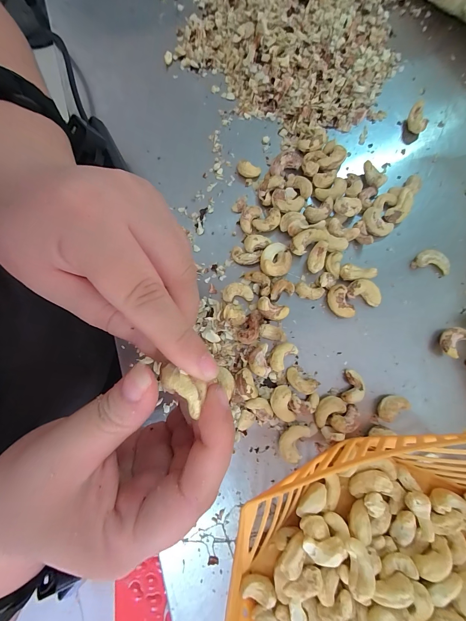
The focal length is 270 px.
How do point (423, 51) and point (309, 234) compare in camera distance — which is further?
point (423, 51)

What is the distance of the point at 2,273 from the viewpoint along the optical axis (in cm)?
22.7

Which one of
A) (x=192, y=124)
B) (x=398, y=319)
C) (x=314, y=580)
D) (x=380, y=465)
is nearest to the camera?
(x=314, y=580)

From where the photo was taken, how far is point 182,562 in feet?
0.64

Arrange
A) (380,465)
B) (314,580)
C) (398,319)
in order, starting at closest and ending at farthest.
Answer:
(314,580) < (380,465) < (398,319)

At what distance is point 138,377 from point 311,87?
0.930 ft

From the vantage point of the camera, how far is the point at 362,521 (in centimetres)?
17.5

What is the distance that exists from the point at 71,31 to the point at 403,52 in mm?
326

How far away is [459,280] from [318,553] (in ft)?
0.74

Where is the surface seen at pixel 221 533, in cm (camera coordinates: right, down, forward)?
(-0.8, 16.1, 19.4)

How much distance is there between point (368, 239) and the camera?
217 millimetres

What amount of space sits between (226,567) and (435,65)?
1.517ft

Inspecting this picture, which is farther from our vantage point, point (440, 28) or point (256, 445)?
point (440, 28)

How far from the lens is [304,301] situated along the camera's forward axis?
0.727 ft

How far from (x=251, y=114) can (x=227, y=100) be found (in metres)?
0.03

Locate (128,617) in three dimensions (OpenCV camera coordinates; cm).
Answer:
(-14.5, 42.5, 37.4)

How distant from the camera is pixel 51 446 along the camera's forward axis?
0.10 metres

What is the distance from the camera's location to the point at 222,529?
195 mm

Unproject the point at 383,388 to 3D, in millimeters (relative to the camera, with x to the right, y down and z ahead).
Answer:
(116, 60, 208)

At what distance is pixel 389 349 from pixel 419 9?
33.3 cm

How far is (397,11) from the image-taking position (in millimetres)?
264

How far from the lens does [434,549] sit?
174 mm

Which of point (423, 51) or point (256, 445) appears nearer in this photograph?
point (256, 445)
